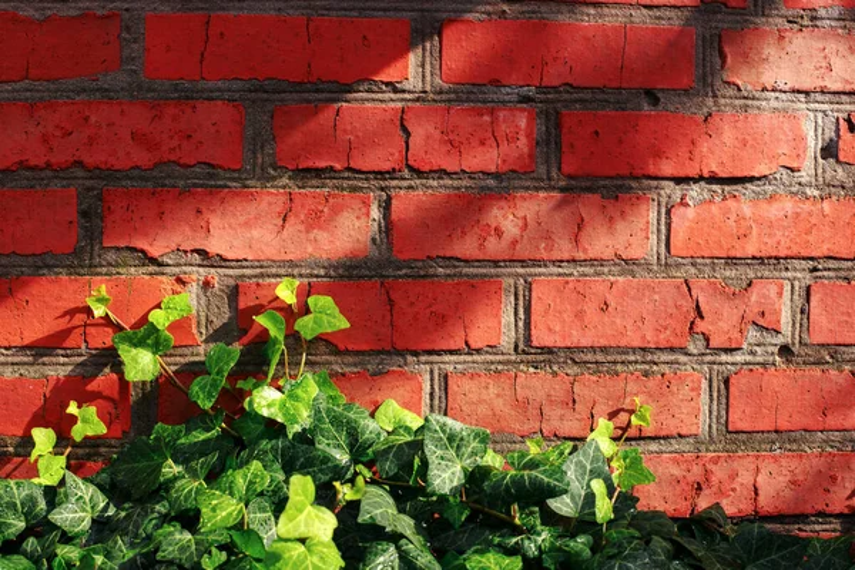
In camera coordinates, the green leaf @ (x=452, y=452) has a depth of 103.5 cm.
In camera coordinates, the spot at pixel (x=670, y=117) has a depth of 115.3 cm.
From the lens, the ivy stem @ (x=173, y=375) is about 113.0 cm away.
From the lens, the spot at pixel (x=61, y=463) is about 111.0 cm away.
